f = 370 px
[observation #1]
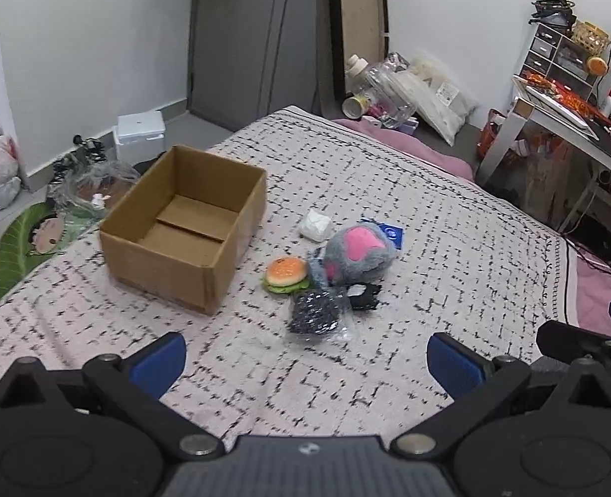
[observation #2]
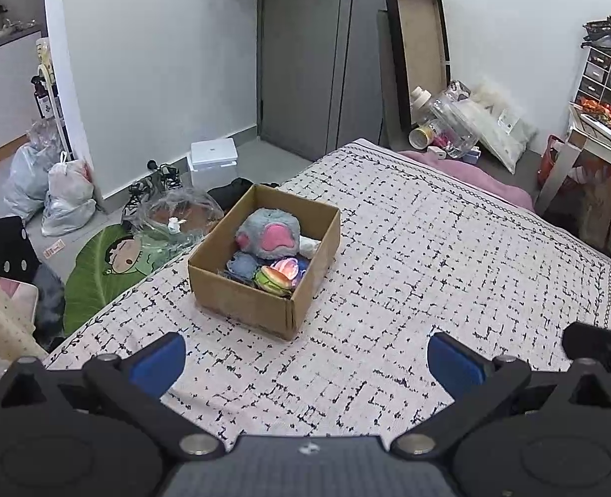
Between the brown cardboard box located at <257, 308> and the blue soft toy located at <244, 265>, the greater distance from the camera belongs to the blue soft toy.
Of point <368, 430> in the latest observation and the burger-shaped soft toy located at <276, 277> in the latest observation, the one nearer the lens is point <368, 430> in the latest observation.
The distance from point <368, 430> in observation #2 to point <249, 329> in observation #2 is 0.215 metres.
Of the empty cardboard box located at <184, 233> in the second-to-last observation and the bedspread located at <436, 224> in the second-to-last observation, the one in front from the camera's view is the empty cardboard box.
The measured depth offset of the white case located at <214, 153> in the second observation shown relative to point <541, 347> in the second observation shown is 1.012 metres.
